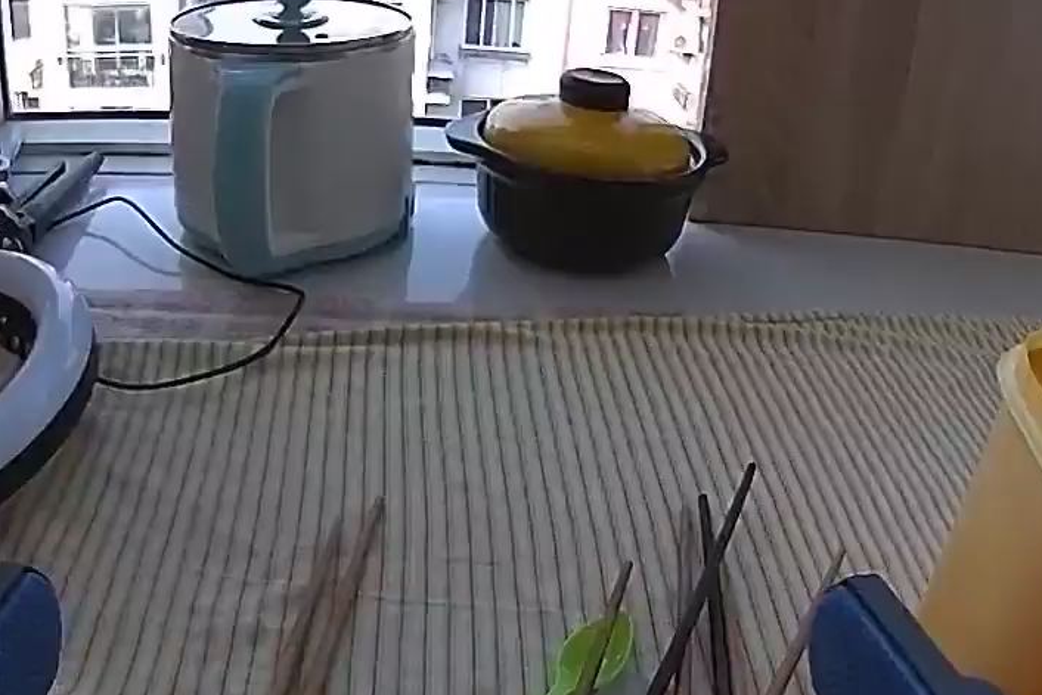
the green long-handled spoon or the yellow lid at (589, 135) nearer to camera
The green long-handled spoon
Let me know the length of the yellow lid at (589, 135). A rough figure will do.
130 mm
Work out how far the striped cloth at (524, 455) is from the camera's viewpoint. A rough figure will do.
443 mm
